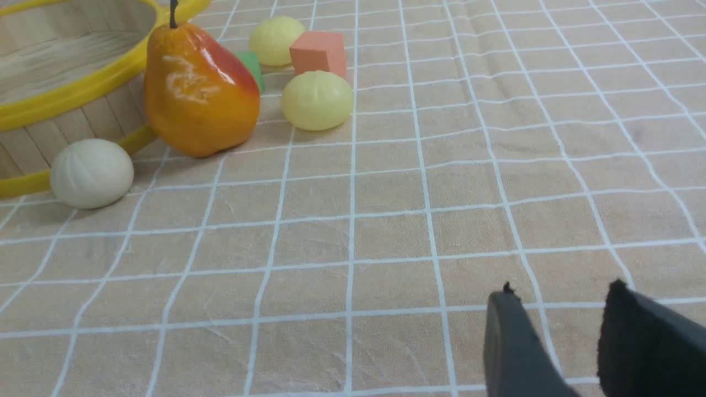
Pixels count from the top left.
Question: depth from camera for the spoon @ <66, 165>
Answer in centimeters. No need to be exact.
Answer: I can't see the spoon here.

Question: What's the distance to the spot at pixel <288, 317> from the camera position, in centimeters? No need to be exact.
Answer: I'd estimate 27 cm.

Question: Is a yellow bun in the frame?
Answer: Yep

